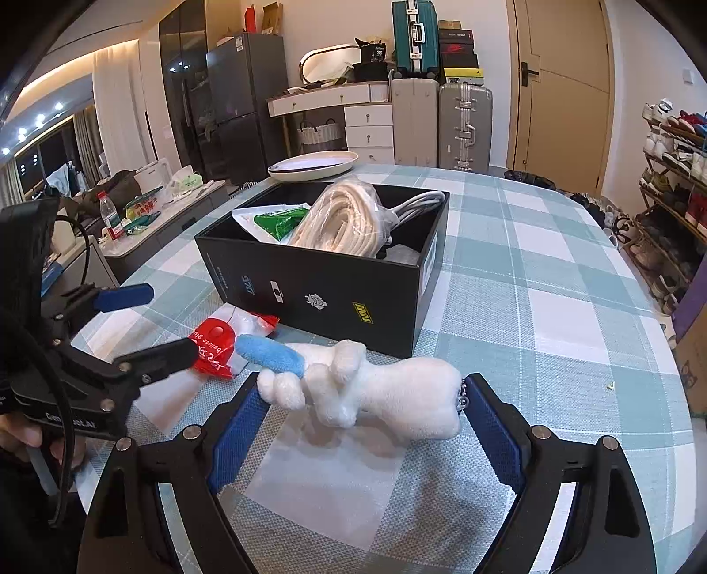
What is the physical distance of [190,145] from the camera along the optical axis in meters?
2.078

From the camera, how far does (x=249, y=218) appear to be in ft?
0.662

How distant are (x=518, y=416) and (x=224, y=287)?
0.734ft

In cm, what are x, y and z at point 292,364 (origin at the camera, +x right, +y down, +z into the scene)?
(-3.1, 2.5, 10.9)

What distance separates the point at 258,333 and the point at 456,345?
0.460 ft

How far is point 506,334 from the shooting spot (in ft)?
0.609

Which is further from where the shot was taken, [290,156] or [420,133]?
[290,156]

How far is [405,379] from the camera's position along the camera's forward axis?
0.342ft

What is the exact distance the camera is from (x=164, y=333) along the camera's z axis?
8.12 inches

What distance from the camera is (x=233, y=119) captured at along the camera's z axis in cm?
170.2

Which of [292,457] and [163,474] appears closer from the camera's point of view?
[163,474]

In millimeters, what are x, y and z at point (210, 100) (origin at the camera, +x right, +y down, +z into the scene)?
(-1441, -1901, 1648)

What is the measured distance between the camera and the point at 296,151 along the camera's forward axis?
2.036 meters

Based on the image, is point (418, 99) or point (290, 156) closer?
point (418, 99)

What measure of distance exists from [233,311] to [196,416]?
0.275 feet

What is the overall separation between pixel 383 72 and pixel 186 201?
151.4 cm

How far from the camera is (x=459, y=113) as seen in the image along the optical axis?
130.5 centimetres
